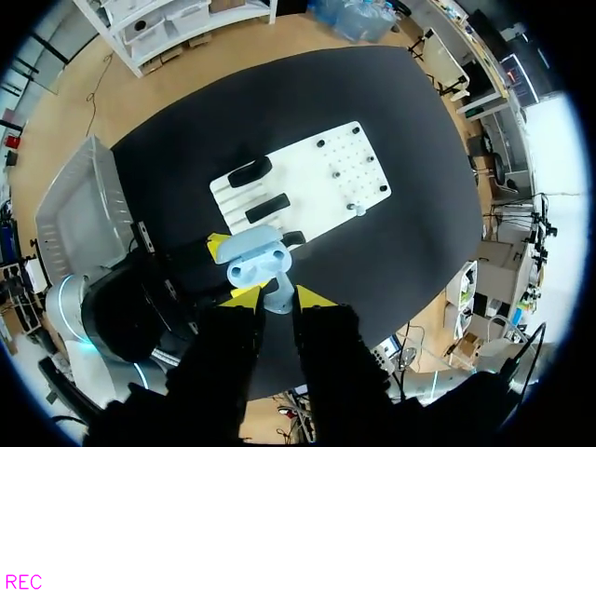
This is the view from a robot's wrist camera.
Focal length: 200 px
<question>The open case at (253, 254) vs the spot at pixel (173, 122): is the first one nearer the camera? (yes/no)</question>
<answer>Yes</answer>
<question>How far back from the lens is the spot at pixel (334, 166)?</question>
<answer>~32.5 cm</answer>
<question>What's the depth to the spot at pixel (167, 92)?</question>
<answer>~94.9 cm</answer>
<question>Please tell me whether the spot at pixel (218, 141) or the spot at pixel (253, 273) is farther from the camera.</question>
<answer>The spot at pixel (218, 141)</answer>
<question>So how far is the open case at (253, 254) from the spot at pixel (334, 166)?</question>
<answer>~24.5 cm</answer>
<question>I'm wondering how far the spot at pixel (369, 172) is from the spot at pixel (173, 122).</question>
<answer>~37.5 cm</answer>
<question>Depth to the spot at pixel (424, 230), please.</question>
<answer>~36.6 cm</answer>
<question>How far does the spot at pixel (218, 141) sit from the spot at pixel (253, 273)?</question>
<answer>~25.5 cm</answer>
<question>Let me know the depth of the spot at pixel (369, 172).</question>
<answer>~33.4 cm</answer>
